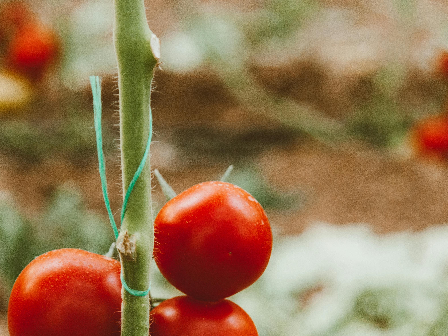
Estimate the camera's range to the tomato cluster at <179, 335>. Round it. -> Around 45 centimetres.
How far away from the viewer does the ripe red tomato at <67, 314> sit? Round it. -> Around 43 centimetres.
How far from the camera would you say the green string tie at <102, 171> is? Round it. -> Around 44 centimetres.
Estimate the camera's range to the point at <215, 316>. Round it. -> Around 46 centimetres.
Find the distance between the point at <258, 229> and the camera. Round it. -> Around 45 centimetres.
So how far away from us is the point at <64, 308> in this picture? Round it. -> Around 43 centimetres.
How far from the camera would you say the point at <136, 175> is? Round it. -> Around 42 centimetres.
